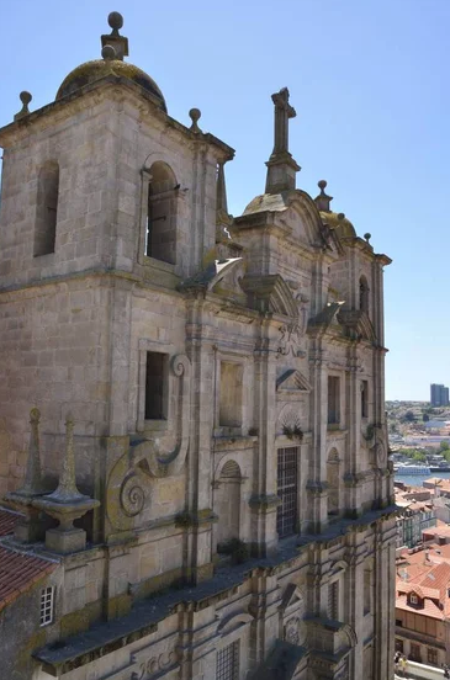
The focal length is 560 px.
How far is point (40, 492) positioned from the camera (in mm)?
11721

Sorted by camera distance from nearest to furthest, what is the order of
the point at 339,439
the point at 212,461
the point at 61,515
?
the point at 61,515 → the point at 212,461 → the point at 339,439

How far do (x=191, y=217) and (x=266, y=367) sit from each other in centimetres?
535

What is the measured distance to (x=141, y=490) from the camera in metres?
12.7

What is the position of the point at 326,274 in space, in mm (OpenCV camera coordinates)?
(4091, -2668, 22699)

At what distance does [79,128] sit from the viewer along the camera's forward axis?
1347cm

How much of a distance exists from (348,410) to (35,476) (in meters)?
16.2

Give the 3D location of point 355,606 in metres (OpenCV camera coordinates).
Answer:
(5.48, 11.20, 23.38)

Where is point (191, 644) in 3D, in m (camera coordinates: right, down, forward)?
(-0.80, 7.35, 13.39)

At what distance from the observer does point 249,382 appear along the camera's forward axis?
17539 millimetres

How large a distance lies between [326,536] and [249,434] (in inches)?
257

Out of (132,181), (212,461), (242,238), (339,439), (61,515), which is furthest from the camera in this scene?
(339,439)

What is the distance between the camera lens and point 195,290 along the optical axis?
14299mm

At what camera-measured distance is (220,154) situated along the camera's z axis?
16106 millimetres

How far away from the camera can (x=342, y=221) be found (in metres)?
26.6

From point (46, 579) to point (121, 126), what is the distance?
970 cm

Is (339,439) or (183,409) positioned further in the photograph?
(339,439)

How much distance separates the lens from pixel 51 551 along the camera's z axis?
10.8 m

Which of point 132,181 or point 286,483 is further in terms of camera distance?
point 286,483

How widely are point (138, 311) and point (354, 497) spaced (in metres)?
15.6

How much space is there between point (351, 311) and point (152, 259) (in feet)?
45.4

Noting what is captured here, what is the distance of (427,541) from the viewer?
7239 cm
